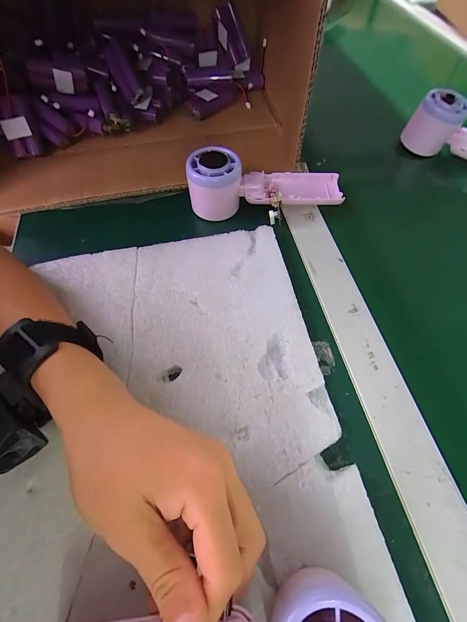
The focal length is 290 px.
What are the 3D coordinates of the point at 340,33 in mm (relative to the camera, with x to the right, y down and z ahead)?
(294, -763, 799)

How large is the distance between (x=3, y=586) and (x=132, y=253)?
25.2 centimetres

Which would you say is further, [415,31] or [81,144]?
[415,31]

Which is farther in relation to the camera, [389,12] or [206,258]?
[389,12]

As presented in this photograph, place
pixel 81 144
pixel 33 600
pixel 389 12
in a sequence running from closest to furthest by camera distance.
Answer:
pixel 33 600 < pixel 81 144 < pixel 389 12

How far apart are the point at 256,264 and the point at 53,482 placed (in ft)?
0.762

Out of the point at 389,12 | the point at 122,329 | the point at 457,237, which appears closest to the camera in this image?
the point at 122,329

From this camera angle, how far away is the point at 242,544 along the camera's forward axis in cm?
14.8

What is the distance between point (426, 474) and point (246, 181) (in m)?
0.299

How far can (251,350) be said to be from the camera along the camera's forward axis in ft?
0.790

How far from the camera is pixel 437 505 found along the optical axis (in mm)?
193

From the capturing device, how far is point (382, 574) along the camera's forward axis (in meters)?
0.168

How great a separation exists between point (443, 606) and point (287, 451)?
0.117 meters

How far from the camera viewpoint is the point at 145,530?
13.0cm

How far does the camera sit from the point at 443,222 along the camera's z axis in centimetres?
45.5

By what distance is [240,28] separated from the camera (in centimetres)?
46.5

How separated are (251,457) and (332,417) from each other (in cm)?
6.5

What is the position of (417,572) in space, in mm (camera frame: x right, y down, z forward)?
(112, 159, 177)

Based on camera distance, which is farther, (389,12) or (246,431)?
(389,12)

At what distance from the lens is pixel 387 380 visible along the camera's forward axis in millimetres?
236

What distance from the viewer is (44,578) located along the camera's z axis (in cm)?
17.1

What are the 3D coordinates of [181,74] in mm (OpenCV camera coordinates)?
(-79, -362, 444)

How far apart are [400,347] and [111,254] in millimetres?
556
